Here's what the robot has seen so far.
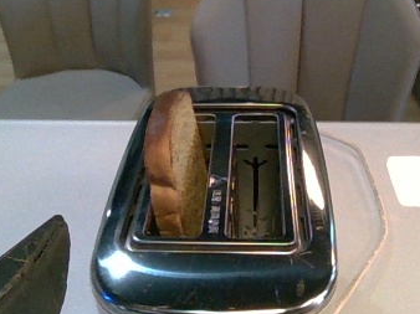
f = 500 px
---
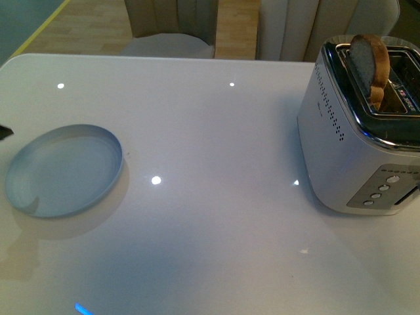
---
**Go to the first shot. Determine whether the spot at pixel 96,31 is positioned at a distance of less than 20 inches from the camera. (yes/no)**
No.

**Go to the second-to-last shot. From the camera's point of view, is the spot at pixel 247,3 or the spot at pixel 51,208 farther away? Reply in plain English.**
From the camera's viewpoint, the farther of the spot at pixel 51,208 and the spot at pixel 247,3 is the spot at pixel 247,3.

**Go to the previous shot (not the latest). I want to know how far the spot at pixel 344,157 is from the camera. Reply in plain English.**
Measured from the camera, the spot at pixel 344,157 is 26.7 inches away.

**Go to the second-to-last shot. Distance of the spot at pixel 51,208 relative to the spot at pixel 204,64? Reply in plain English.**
From the spot at pixel 204,64 to the spot at pixel 51,208 it is 21.1 inches.

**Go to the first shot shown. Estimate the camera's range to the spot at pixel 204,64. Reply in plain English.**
The distance between the camera and the spot at pixel 204,64 comes out to 41.5 inches.

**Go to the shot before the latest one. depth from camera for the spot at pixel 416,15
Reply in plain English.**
In camera coordinates, the spot at pixel 416,15 has a depth of 38.7 inches.

